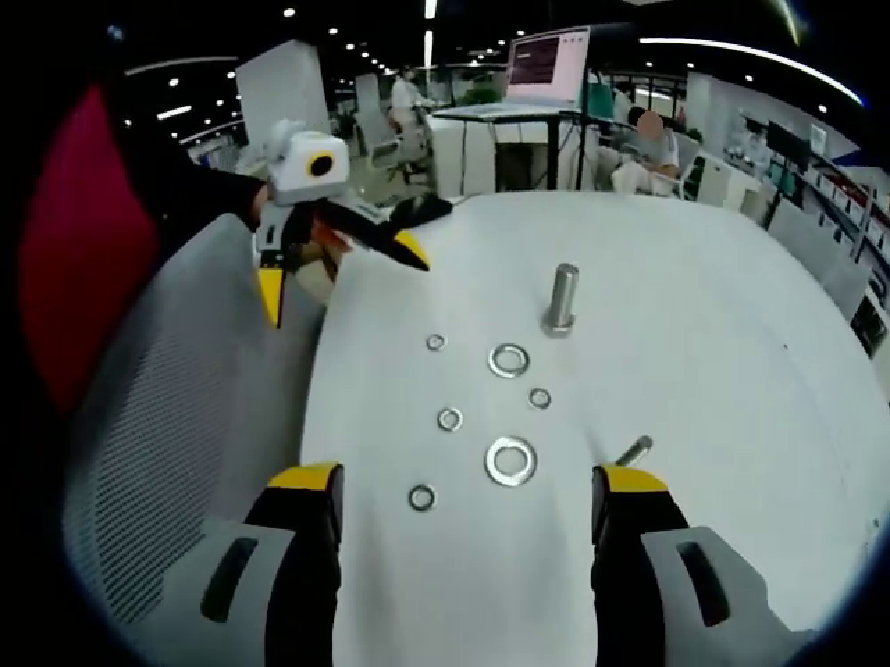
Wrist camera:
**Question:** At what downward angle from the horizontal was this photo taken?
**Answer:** 46 deg

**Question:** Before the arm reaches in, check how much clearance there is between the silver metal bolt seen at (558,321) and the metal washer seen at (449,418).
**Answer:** 4 inches

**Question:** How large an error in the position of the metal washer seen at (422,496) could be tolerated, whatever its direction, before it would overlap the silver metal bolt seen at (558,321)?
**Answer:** 7 inches

